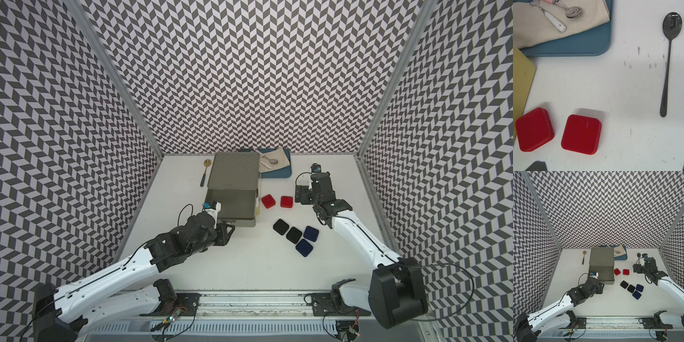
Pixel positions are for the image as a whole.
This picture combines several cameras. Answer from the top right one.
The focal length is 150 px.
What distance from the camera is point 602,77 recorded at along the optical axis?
31.8 cm

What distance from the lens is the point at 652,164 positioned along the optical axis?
0.25 m

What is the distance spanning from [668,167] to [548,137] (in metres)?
0.20

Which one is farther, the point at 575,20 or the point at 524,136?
the point at 575,20

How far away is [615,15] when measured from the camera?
0.38 metres

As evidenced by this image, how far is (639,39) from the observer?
338 mm

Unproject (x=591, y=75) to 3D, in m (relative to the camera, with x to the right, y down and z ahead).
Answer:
(-0.012, -0.020, 0.323)

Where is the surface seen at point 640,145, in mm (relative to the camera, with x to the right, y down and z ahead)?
(72, 93, 261)

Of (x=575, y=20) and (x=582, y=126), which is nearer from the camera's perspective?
(x=582, y=126)

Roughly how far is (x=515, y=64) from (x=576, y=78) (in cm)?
11.5

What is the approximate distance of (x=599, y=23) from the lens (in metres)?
0.36

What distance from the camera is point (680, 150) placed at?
0.814ft

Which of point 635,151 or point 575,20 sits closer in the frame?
point 635,151

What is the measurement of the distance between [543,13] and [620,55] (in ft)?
0.76

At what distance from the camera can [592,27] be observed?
0.36 meters

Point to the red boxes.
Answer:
(580, 134)

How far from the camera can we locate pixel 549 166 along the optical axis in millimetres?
274

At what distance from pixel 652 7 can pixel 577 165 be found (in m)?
0.37
